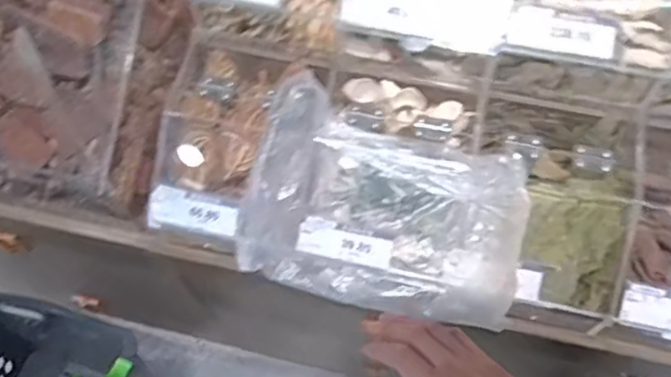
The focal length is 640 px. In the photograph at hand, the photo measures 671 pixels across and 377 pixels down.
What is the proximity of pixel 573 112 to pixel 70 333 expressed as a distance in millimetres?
1045

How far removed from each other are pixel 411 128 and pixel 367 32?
0.112 m

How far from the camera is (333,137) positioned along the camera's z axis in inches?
26.81

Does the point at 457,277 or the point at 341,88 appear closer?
the point at 457,277

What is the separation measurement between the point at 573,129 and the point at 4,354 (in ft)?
3.598

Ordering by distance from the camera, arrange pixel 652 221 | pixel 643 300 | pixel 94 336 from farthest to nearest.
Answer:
pixel 94 336 → pixel 652 221 → pixel 643 300

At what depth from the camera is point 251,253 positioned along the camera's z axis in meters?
0.661

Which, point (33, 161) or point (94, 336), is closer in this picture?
point (33, 161)

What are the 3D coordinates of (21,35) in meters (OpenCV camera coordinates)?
(-0.368, -0.179, 0.751)

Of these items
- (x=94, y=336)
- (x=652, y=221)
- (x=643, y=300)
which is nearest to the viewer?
(x=643, y=300)

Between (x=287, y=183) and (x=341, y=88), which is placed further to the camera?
(x=341, y=88)

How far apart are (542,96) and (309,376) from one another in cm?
83.5

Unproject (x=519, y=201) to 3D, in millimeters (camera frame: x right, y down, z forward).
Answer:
(181, 13, 631)

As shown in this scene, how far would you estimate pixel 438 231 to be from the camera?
2.192 feet

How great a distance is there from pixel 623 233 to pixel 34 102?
0.683 m

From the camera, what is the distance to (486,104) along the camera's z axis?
0.719m

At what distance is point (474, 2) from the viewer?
693 mm

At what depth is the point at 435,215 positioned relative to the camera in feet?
2.195

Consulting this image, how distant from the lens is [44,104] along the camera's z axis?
76.5 cm

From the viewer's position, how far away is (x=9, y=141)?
0.756 metres

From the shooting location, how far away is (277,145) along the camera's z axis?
0.665 meters

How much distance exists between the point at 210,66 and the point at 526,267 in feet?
1.365

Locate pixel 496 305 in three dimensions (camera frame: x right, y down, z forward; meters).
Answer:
(0.166, 0.121, 0.663)
